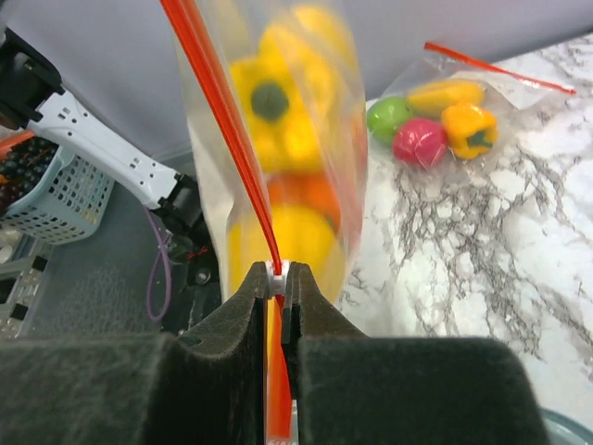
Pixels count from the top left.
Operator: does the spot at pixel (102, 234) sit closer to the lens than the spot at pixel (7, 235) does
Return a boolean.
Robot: true
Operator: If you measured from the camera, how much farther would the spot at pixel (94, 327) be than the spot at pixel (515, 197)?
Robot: 16.8 cm
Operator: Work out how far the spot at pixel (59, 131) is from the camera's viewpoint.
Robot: 46.7 cm
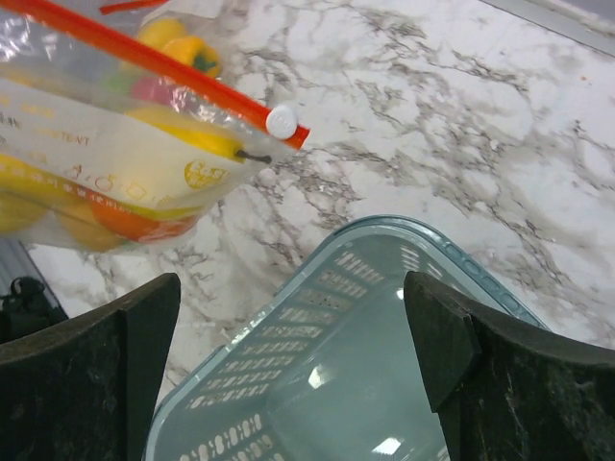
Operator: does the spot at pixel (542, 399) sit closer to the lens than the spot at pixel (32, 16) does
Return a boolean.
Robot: true
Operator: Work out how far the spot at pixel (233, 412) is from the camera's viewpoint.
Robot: 38.3 cm
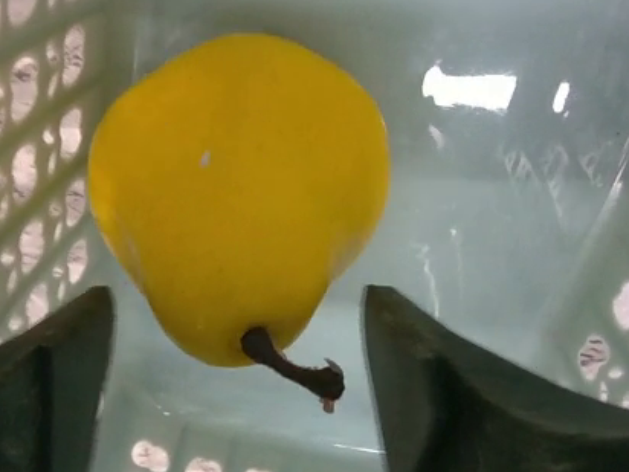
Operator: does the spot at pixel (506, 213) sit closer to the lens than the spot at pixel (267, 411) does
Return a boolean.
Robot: true
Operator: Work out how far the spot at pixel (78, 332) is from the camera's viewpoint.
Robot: 11.6 cm
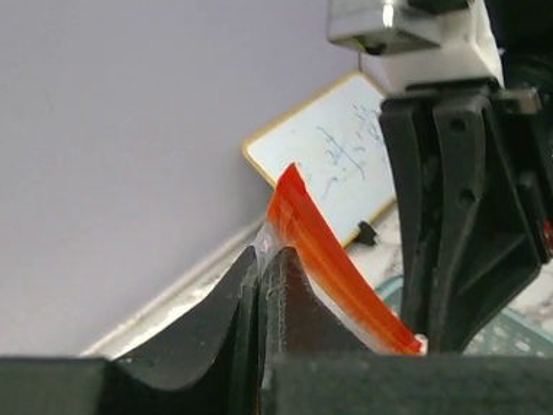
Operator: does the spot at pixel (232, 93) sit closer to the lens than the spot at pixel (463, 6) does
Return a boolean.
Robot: false
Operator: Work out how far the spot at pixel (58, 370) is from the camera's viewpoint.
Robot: 3.4 cm
